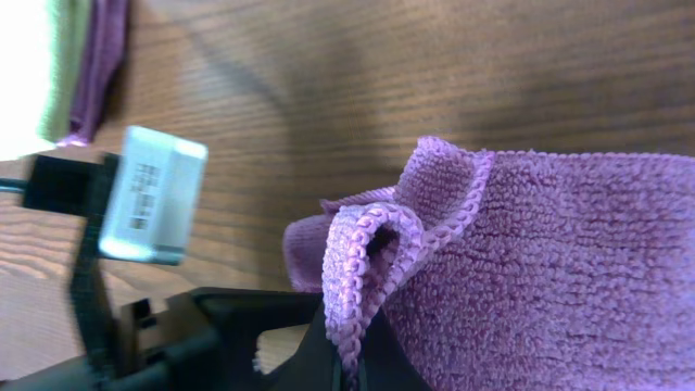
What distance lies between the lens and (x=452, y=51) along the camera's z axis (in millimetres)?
172

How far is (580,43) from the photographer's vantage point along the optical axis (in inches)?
5.79

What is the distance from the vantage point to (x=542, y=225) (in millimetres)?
131

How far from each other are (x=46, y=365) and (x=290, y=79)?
341 millimetres

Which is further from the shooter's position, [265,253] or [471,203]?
[265,253]

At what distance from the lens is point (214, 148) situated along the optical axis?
0.798 feet

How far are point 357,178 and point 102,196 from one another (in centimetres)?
11.7

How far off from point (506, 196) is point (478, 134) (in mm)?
39

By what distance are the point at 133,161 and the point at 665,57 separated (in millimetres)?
193

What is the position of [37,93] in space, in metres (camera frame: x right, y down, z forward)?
(-0.235, -0.077, 0.267)

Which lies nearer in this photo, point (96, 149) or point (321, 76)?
point (321, 76)

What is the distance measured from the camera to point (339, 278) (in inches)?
3.19

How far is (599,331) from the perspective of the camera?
11.8 cm

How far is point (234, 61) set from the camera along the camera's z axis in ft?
0.794

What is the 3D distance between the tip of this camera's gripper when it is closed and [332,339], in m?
0.024

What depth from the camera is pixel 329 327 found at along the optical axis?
0.246 feet

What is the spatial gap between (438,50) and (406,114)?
0.035 metres

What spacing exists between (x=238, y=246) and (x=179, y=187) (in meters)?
0.118

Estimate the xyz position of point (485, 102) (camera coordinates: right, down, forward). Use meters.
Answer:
(0.066, -0.042, 0.163)

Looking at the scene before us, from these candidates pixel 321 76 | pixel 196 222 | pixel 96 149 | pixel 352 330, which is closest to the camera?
pixel 352 330

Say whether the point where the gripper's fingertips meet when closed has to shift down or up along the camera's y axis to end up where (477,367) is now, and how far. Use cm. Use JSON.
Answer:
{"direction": "down", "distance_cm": 3.1}

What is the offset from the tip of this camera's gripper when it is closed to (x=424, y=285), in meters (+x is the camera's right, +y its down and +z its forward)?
(0.033, 0.002, 0.049)

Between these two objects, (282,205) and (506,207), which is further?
(282,205)

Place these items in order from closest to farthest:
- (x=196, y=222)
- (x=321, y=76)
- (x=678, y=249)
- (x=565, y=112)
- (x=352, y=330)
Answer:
1. (x=352, y=330)
2. (x=678, y=249)
3. (x=565, y=112)
4. (x=321, y=76)
5. (x=196, y=222)

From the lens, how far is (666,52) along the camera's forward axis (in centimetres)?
13.4

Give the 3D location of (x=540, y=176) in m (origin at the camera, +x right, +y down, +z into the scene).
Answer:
(0.074, -0.007, 0.133)

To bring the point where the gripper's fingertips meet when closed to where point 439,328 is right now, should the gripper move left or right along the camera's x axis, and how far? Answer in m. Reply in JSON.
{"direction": "right", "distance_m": 0.038}
